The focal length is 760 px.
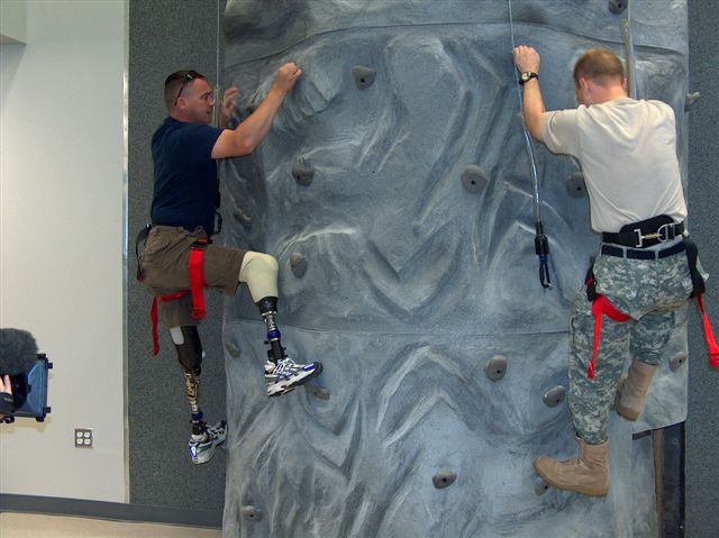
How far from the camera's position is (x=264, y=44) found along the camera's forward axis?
2.93 metres

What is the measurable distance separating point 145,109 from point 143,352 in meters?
1.30

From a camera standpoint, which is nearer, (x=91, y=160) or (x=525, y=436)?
(x=525, y=436)

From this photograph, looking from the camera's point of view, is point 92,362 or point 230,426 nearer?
point 230,426

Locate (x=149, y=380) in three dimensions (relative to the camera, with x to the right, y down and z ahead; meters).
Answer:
(-1.13, 0.60, 4.09)

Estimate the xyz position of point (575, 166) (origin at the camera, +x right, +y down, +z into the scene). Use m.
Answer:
(0.76, -0.36, 2.66)

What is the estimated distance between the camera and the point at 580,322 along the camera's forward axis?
8.07ft

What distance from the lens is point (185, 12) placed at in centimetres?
399

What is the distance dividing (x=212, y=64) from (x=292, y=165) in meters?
1.43

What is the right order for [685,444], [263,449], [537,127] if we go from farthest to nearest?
[685,444] → [263,449] → [537,127]

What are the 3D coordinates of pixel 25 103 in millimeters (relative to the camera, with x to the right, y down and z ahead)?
(-1854, -916, 4191)

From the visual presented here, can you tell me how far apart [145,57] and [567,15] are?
2.36 metres

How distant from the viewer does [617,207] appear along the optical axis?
7.72 feet

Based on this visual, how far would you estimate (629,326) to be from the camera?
2424mm

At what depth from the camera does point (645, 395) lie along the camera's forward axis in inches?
106

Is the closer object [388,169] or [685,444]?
[388,169]

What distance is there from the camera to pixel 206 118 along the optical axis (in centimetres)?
319

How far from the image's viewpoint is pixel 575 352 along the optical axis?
250 centimetres

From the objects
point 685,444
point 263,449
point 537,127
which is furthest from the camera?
point 685,444

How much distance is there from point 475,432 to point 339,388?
1.63 feet

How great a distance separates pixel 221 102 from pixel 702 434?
2.73 m

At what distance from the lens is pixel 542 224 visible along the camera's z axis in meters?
2.59

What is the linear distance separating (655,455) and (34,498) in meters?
3.31
